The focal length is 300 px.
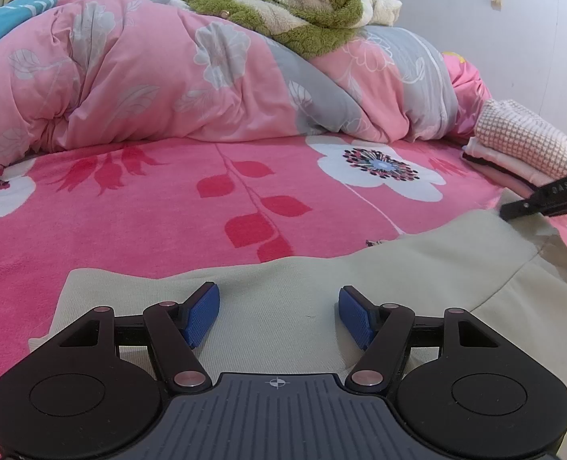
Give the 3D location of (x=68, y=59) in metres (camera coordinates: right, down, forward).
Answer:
(-0.263, -0.208, 0.253)

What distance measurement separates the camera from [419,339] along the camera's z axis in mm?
91

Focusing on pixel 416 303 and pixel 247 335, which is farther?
pixel 416 303

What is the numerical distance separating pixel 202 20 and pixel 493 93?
1.597 metres

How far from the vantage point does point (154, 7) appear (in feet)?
0.999

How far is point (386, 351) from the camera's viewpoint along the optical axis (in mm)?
73

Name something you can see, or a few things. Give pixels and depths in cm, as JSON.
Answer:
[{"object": "green fleece", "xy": [298, 19], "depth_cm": 37.6}, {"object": "beige garment", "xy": [398, 279], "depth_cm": 17.4}, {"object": "pink floral bedsheet", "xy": [157, 207], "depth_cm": 26.2}]

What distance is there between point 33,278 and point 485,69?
191.2cm

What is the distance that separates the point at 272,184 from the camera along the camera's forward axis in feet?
1.129

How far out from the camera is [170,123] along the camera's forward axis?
0.362 metres

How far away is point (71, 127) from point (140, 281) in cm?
28.4

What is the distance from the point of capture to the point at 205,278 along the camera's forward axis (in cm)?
15.5

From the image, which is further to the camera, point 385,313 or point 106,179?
point 106,179

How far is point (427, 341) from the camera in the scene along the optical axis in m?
0.090

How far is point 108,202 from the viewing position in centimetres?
25.3

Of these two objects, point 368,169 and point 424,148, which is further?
point 424,148

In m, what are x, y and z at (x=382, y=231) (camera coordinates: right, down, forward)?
(0.100, 0.002, 0.292)

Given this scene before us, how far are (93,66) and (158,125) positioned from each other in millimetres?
124
